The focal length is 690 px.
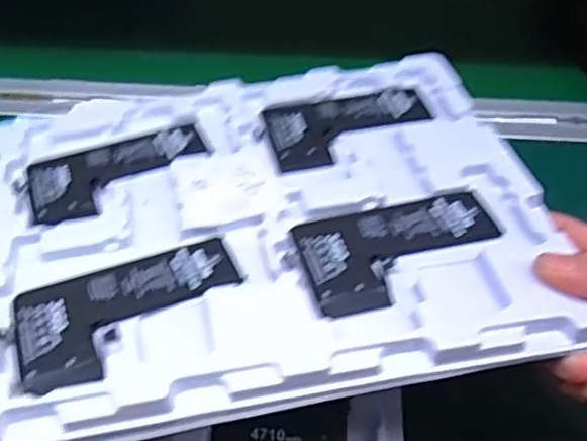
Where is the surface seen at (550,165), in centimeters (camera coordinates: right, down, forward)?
(17.9, -3.8, 48.2)

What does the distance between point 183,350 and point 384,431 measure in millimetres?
121

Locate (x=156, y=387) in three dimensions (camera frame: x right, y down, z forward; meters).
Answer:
(-0.052, 0.063, 0.256)

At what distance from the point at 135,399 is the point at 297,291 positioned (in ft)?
0.268

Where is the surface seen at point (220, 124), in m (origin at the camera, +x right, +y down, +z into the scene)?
(-0.042, -0.055, 0.391)

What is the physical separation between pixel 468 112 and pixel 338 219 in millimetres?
117

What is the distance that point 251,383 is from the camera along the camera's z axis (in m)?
0.262

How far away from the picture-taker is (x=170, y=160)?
0.368 metres

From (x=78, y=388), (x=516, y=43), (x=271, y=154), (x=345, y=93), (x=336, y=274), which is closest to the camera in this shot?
(x=78, y=388)

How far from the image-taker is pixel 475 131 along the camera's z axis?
1.246 feet

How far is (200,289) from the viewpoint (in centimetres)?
29.7

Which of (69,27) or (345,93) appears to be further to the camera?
(69,27)

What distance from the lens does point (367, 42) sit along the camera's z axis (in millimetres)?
678

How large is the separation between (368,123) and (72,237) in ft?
0.565

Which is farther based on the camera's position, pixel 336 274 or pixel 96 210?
pixel 96 210

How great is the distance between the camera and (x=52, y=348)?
0.273 meters

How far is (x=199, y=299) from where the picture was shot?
0.956 feet

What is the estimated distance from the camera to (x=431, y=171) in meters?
0.356

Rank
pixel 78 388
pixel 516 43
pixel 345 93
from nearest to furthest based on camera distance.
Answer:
pixel 78 388, pixel 345 93, pixel 516 43

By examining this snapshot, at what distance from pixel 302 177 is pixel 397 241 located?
64 millimetres

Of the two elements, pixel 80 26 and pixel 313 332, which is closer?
pixel 313 332

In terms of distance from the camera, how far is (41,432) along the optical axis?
24.9 centimetres

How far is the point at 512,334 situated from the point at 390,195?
9.5cm
